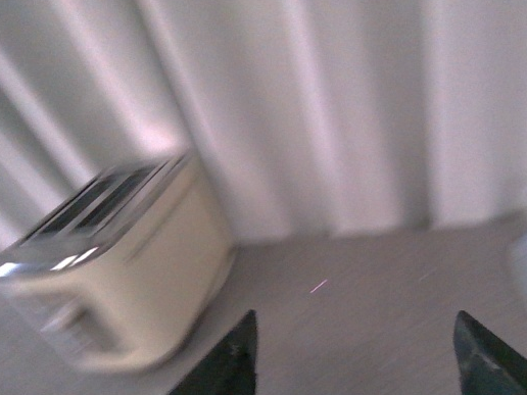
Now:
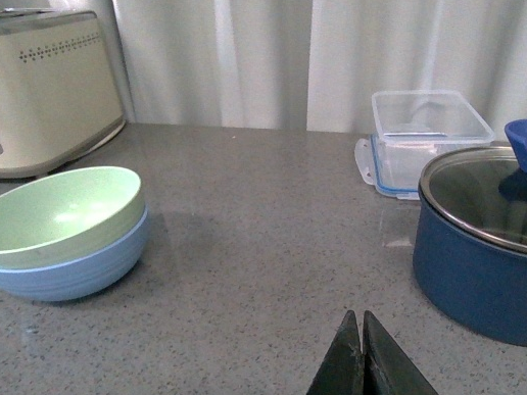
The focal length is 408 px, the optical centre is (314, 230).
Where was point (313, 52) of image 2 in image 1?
[439, 145]
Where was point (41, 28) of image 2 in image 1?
[144, 212]
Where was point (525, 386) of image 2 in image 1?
out of view
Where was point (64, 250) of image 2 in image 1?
out of view
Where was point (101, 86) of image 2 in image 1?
[207, 229]
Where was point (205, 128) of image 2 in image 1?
[319, 239]
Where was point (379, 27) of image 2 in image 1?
[524, 98]
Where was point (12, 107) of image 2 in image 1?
[132, 312]
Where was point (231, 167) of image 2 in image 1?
[368, 316]
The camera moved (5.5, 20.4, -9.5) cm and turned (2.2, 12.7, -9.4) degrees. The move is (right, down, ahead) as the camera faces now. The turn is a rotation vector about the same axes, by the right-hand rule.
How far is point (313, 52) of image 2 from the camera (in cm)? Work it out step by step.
Match in image 1: (439, 145)
Lens distortion: small
Without the rotation = (439, 145) rotated by (-2.2, -12.7, 9.4) degrees = (355, 178)
Shift in y = 178 − 52 = 126 px
Pixels from centre = 178 − 230 = -52 px
Depth = (focal length × move down − pixels from centre × move ahead) / shift = (408 × 20.4 − (-52) × (-9.5)) / 126 = (8323.2 − 494) / 126 = 7829.2 / 126 = 62.1 cm
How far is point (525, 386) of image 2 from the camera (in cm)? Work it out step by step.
Match in image 1: out of view, so can't triangulate
Depth by eye ≈ 26.6 cm
